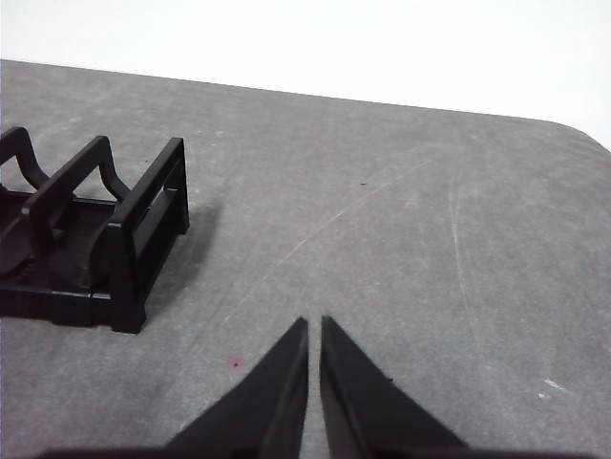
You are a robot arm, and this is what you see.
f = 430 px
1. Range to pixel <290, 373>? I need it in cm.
8.8 cm
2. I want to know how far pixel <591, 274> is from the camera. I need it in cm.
36.5 cm
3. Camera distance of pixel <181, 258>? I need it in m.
0.323 m
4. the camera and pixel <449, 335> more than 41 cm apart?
no
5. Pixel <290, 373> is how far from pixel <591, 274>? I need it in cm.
36.6 cm
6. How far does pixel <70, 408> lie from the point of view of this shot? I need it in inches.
8.5 in
